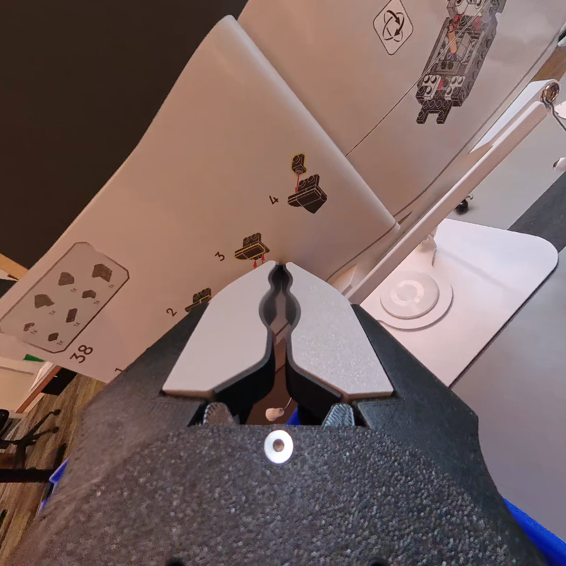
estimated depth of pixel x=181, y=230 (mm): 111
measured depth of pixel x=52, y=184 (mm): 106
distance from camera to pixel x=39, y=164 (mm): 104
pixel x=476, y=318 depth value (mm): 230
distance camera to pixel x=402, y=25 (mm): 106
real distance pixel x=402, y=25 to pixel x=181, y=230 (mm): 136
